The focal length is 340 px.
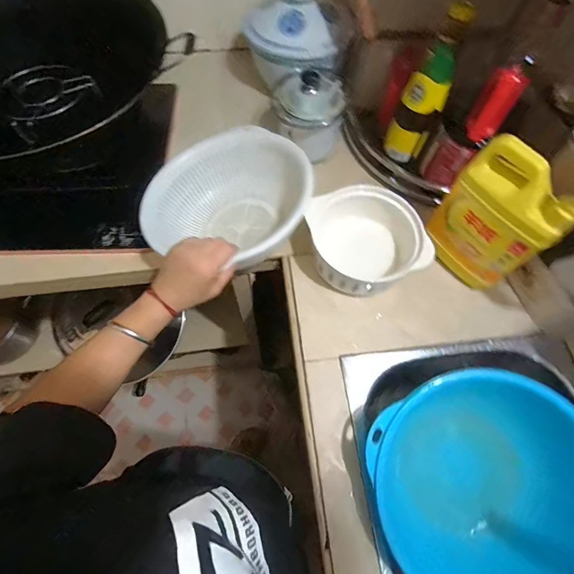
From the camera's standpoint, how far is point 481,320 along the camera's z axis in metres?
0.532

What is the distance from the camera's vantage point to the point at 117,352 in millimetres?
409

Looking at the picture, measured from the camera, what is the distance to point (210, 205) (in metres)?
0.623

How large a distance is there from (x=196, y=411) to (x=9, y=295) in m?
0.878

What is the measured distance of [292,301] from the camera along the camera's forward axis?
0.557 m

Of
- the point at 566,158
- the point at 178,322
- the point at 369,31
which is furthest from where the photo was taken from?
the point at 178,322

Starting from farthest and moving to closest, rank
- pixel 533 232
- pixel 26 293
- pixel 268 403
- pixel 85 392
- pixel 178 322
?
pixel 268 403, pixel 178 322, pixel 26 293, pixel 533 232, pixel 85 392

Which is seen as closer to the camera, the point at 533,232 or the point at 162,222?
the point at 533,232

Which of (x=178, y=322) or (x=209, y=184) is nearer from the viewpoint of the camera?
(x=209, y=184)

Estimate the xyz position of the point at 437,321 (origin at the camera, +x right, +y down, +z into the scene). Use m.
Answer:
(0.249, 0.057, 0.554)

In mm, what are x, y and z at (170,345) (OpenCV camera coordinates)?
(-373, 188, 1078)

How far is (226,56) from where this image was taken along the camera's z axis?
2.709 ft

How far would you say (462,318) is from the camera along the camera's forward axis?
0.534 metres

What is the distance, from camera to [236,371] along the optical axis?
1.359m

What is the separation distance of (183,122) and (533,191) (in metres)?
0.798

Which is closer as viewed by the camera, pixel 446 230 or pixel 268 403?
pixel 446 230

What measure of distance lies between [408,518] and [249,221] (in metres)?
0.512

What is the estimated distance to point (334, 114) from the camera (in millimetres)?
600

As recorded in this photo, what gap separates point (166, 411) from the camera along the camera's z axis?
1.320 metres

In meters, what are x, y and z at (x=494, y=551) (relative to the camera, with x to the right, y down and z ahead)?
(0.257, 0.329, 0.417)

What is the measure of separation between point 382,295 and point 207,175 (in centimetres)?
38.1

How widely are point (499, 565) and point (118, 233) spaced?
73.1 centimetres

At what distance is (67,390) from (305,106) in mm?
575
